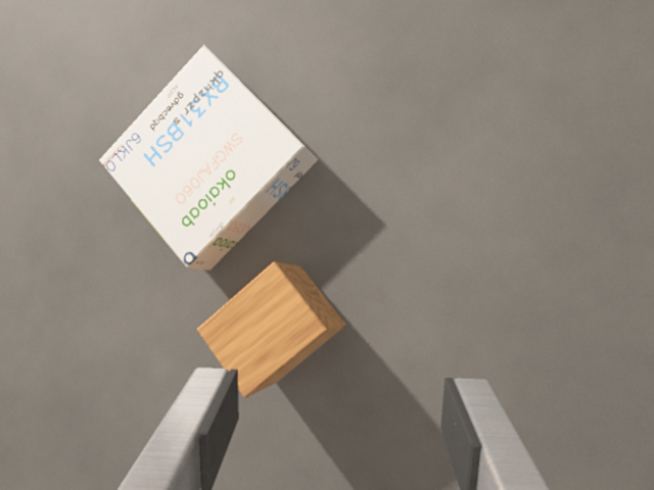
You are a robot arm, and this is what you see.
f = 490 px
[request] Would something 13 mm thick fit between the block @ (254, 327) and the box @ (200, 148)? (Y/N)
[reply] Y.
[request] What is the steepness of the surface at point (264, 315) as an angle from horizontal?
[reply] Around 0 deg.
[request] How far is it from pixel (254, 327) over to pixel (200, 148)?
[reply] Around 83 mm.
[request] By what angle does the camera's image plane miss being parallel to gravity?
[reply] Around 74 deg.
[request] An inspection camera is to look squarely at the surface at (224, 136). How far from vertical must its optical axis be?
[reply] Around 0 deg.
